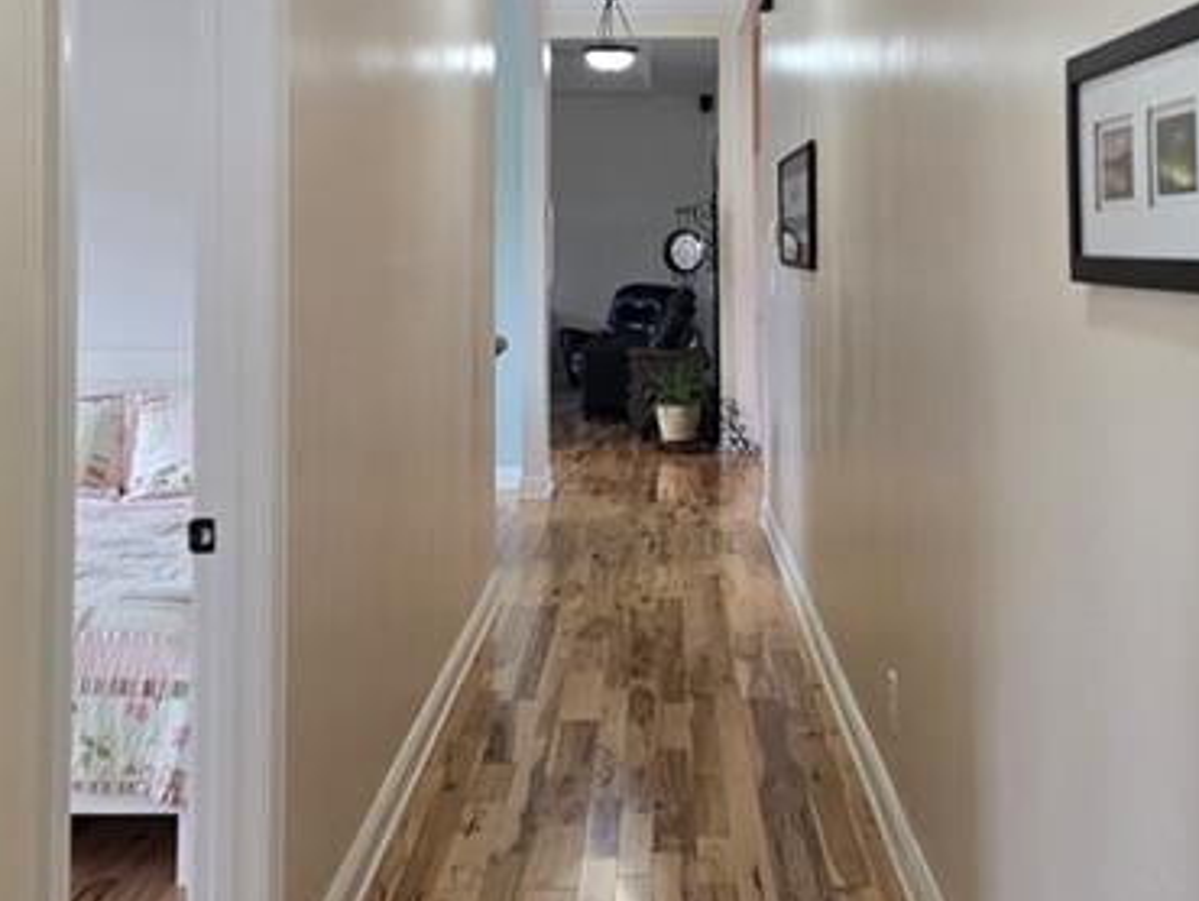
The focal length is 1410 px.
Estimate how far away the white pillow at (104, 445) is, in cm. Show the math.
Endpoints: (104, 396), (104, 494)
Actual size ≈ 30.5 cm
Apparent size = 494 - 396 = 98 px
Distance from the camera = focal length * actual size / apparent size = 1410 * 30.5 / 98 = 438.8 cm
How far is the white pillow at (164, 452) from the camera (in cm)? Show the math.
Endpoints: (159, 391), (159, 497)
Actual size ≈ 33.2 cm
Apparent size = 497 - 391 = 106 px
Distance from the camera = focal length * actual size / apparent size = 1410 * 33.2 / 106 = 441.6 cm
